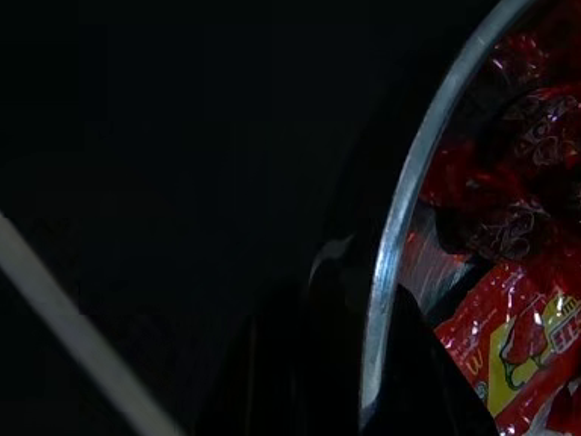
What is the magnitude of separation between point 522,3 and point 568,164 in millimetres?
69

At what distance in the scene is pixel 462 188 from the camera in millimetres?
164

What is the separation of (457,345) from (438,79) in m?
0.08

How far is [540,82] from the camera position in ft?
0.47

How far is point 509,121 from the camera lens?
0.14 m

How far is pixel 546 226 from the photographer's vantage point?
146 mm

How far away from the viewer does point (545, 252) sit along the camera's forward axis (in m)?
0.15

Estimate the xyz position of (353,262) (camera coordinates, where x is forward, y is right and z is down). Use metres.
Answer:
(0.083, 0.008, 0.006)

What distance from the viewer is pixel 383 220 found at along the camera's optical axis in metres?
0.08

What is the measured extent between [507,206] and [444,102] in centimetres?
7.5

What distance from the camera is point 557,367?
0.533 ft

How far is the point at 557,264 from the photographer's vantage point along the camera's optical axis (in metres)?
0.15

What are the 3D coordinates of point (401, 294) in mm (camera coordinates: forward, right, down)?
(88, 16, 11)

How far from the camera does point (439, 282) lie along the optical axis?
14.5 centimetres

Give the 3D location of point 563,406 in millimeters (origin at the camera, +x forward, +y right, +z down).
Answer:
(168, 73, 50)

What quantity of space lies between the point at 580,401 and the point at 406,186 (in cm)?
12.0
